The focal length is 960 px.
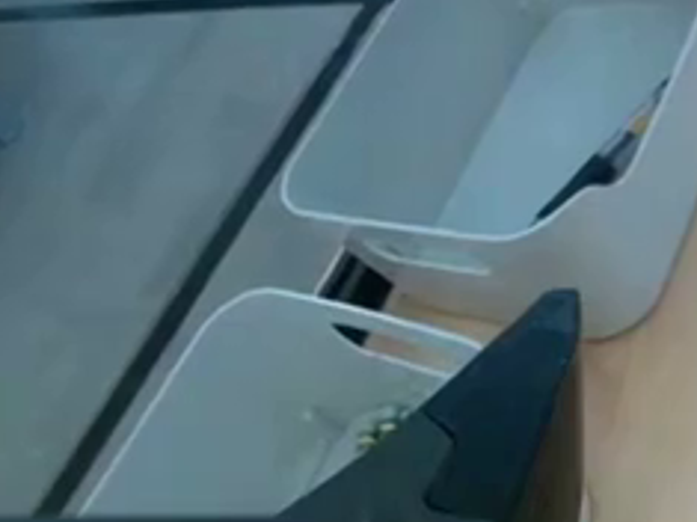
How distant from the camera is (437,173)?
448 millimetres

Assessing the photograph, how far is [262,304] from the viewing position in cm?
36.0

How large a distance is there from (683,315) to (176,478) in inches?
7.42

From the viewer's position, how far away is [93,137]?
8.905 feet

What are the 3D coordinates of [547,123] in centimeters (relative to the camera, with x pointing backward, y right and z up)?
(-44.4, 9.3, 6.5)

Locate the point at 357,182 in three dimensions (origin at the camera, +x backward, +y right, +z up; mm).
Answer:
(-413, 5, 33)

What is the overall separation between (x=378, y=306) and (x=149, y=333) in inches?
65.48

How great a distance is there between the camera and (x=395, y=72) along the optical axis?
0.424 m

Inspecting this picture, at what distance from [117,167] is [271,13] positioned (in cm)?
55.1

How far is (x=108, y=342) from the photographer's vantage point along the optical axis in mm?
2127

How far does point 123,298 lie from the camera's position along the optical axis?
2.188 m

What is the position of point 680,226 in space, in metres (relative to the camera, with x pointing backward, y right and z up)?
(-0.353, 0.126, 0.012)

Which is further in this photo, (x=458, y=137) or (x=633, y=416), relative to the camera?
(x=458, y=137)

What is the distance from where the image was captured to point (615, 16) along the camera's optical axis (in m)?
0.455

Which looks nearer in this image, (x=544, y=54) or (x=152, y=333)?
(x=544, y=54)

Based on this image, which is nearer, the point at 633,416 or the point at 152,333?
the point at 633,416

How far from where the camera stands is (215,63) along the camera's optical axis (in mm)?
2586

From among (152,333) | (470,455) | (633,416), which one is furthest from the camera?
(152,333)

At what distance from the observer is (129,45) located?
2.941 metres

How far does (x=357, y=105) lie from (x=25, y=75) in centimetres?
304.5

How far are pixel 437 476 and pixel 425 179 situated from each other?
0.382 meters

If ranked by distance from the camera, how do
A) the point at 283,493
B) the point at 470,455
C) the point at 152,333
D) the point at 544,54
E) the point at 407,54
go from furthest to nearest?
1. the point at 152,333
2. the point at 544,54
3. the point at 407,54
4. the point at 283,493
5. the point at 470,455
